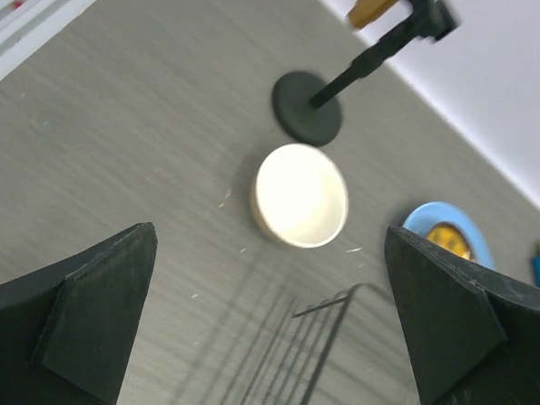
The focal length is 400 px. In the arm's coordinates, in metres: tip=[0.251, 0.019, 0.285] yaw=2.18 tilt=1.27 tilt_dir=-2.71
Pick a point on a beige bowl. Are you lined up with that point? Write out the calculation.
Beige bowl: pixel (299, 187)
Going straight down, the gripper lands at: (130, 294)
Error right in the picture ≈ 0.172 m
Error up in the picture ≈ 0.128 m
Picture right, in the arm's axes = (cos(yaw), sin(yaw)) = (cos(2.18), sin(2.18)) = (-0.572, 0.820)
Picture up, in the arm's axes = (-sin(yaw), cos(yaw)) = (-0.820, -0.572)
Move = error right * picture right + error up * picture up = 0.172 * (-0.572, 0.820) + 0.128 * (-0.820, -0.572) = (-0.203, 0.068) m
Goal = tip + move = (0.251, 0.019) + (-0.203, 0.068) = (0.048, 0.087) m
Distance to move = sqrt((-0.203)^2 + 0.068^2) = 0.214 m
Lined up (within 0.02 m)? 0.214 >= 0.02, so no
